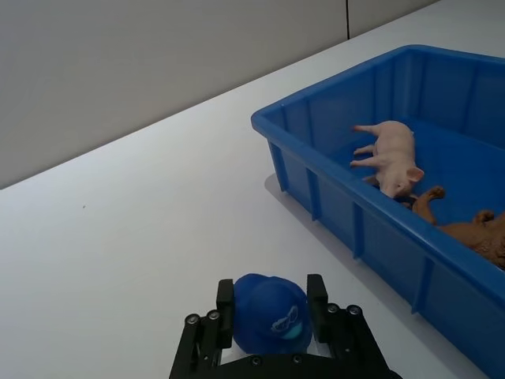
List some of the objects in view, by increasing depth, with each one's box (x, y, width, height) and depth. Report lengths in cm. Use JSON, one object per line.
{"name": "brown toy lion", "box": [412, 186, 93, 84], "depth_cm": 15.4}
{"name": "pink toy pig", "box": [350, 121, 74, 77], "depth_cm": 21.4}
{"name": "blue plastic bin", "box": [252, 46, 253, 332], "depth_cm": 26.0}

